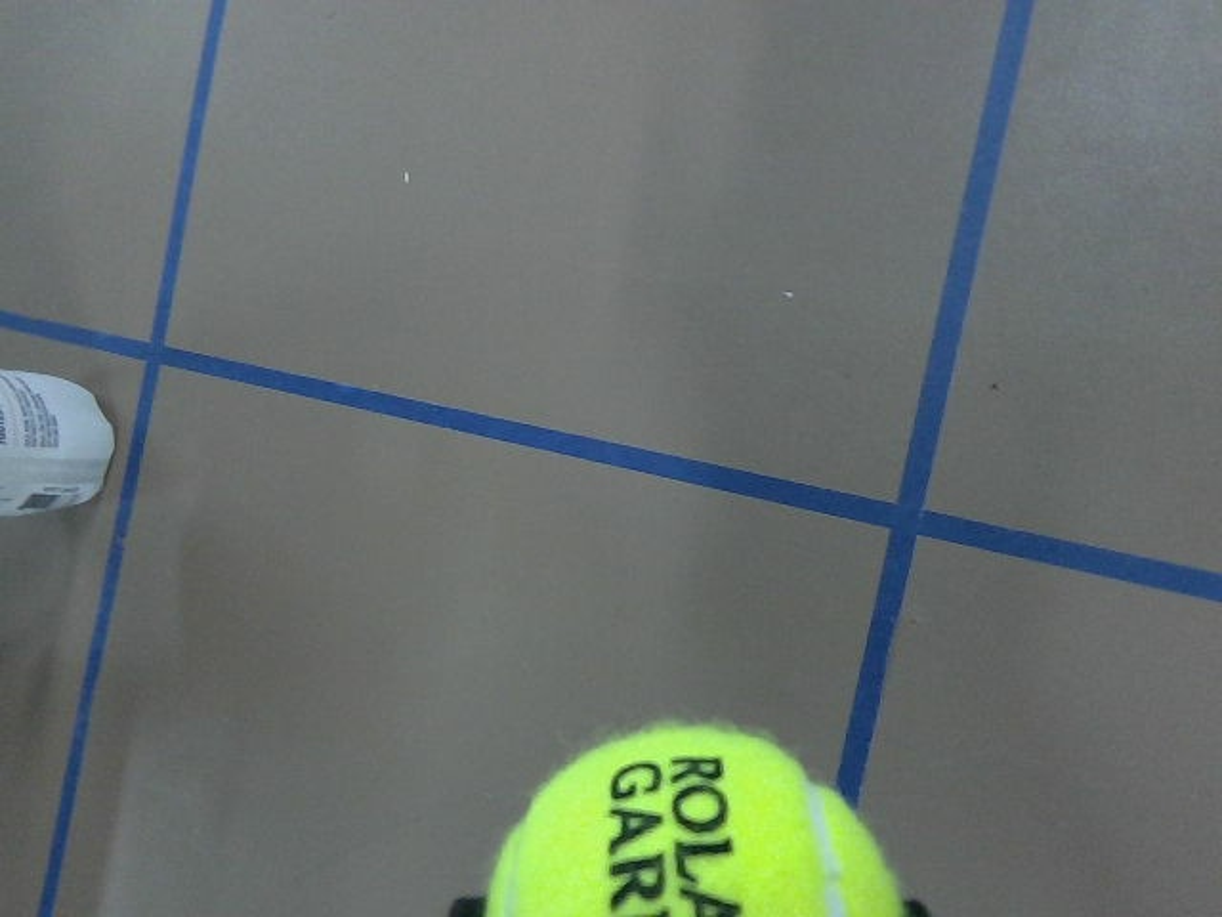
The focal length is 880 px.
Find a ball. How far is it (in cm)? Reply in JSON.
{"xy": [680, 820], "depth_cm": 11.2}
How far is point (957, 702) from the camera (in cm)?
34.1
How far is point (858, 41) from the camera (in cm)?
36.5
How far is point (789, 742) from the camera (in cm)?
36.1
